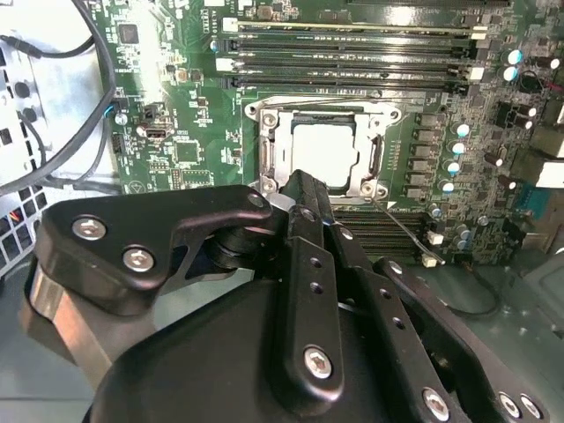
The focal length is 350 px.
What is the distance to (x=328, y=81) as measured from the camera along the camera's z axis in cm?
22.3

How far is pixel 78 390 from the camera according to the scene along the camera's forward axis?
6.99 inches

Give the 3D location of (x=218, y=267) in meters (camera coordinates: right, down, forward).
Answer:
(-0.019, 0.018, 0.108)

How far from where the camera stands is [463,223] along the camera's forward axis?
0.27 m

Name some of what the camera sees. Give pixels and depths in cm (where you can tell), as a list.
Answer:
- thin wire lever (416, 241)
- cpu (325, 154): 23.8 cm
- socket (265, 150): 23.9 cm

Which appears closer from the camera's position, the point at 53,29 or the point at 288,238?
the point at 288,238

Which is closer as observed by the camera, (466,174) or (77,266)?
(77,266)

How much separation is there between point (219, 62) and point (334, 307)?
171mm

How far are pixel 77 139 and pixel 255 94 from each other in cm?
10.9

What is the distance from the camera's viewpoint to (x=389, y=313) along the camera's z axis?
0.09 meters

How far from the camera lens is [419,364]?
2.91 inches

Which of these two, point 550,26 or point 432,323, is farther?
point 550,26

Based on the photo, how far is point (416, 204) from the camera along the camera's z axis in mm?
263

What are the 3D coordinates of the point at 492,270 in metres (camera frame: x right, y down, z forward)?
(0.174, 0.050, 0.284)

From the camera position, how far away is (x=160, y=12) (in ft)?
0.68

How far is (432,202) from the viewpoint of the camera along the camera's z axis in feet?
0.86

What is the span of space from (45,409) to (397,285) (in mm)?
178

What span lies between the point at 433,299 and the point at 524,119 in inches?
7.20
